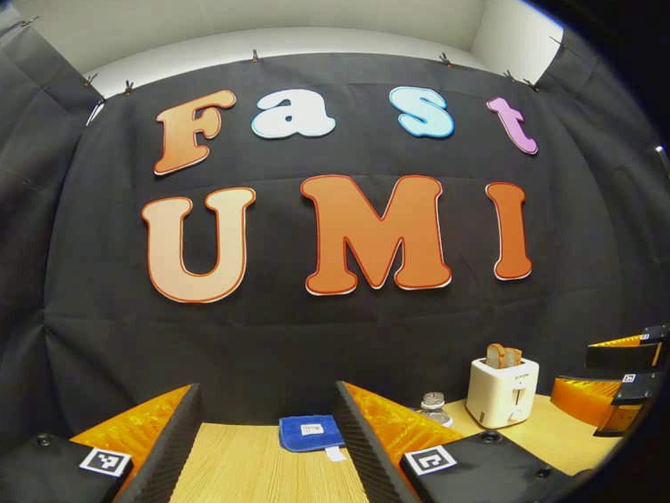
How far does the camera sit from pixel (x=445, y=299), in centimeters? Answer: 64.3 centimeters
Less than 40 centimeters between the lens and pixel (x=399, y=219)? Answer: No
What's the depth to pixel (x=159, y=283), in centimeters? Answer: 57.2 centimeters
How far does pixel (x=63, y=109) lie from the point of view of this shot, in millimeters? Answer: 482 millimeters
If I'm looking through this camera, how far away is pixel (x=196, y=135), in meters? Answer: 0.654 meters
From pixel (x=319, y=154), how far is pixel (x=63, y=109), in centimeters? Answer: 87.9 centimeters
